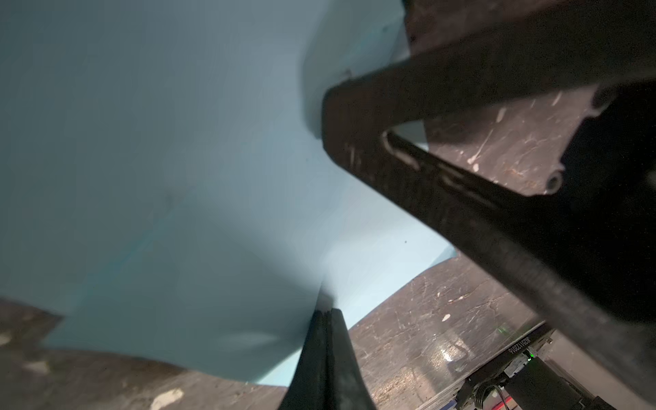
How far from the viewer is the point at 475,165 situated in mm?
95

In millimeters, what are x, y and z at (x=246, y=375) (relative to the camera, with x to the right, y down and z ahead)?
(-32, 67, 91)

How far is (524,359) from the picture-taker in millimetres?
298

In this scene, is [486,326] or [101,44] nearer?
[101,44]

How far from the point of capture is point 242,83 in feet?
0.155

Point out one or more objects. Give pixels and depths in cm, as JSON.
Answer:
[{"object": "paper", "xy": [160, 159], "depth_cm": 4.7}]

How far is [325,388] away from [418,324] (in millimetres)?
103

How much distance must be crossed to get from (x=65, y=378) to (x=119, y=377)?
1.2 cm

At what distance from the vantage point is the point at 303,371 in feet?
0.214

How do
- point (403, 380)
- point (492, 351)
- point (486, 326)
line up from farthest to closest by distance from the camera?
1. point (492, 351)
2. point (486, 326)
3. point (403, 380)

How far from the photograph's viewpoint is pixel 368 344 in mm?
126

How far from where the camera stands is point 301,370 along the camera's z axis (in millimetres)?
66

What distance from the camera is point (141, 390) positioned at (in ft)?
0.239

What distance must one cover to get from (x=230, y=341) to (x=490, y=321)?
23.7 centimetres

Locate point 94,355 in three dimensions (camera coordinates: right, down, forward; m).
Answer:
(-0.062, 0.040, 0.061)

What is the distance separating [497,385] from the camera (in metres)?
0.289

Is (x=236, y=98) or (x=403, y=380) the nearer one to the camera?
(x=236, y=98)

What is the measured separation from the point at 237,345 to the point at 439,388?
262mm
